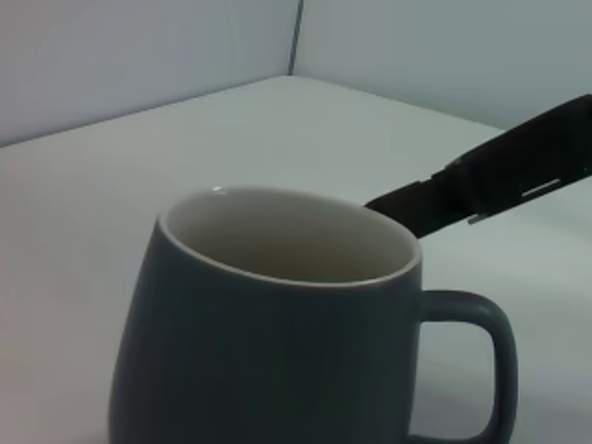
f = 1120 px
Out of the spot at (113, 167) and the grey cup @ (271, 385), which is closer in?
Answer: grey cup @ (271, 385)
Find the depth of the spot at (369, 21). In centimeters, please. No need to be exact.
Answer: 90
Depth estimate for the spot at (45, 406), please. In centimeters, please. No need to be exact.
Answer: 40
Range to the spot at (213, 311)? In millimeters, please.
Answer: 302
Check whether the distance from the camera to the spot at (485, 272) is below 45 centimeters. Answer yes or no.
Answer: no
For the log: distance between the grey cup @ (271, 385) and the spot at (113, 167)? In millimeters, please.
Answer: 355
